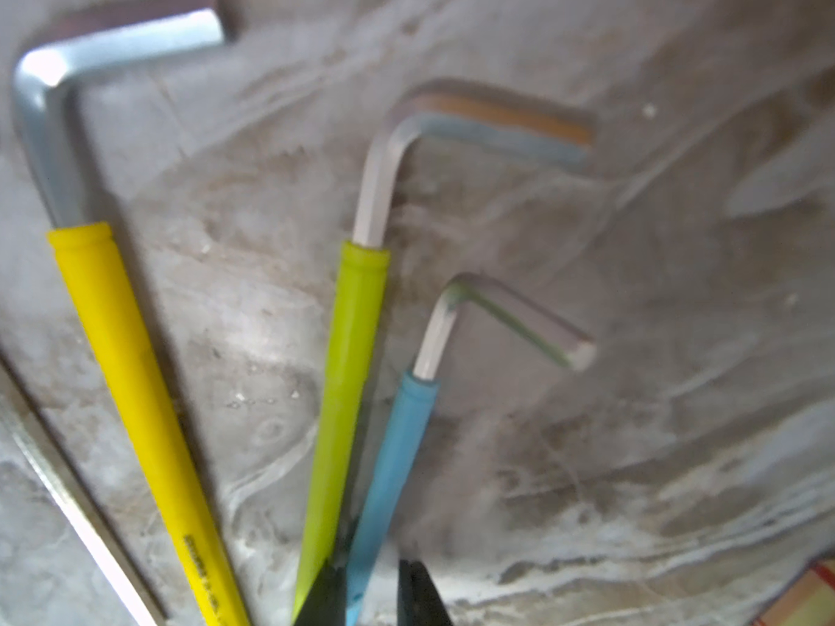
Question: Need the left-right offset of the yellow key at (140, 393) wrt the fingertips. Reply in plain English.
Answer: That's 0.045 m left.

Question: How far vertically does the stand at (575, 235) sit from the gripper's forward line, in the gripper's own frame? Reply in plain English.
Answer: I can't find the stand in this picture.

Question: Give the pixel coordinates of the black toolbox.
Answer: I don't see the black toolbox anywhere in the frame.

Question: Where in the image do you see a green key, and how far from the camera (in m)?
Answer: (345, 398), 0.077 m

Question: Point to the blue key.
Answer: (393, 454)

